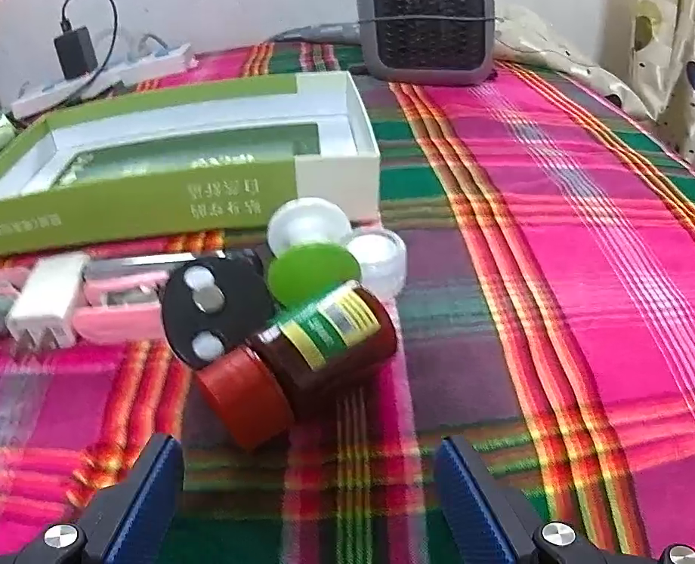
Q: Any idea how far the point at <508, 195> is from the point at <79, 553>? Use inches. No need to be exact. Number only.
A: 9
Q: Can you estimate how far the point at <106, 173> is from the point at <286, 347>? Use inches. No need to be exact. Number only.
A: 9
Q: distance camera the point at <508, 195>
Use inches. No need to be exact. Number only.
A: 9
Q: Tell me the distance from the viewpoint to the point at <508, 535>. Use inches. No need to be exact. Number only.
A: 3
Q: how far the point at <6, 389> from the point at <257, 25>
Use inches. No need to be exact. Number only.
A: 23
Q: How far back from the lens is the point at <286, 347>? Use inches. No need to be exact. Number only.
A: 5
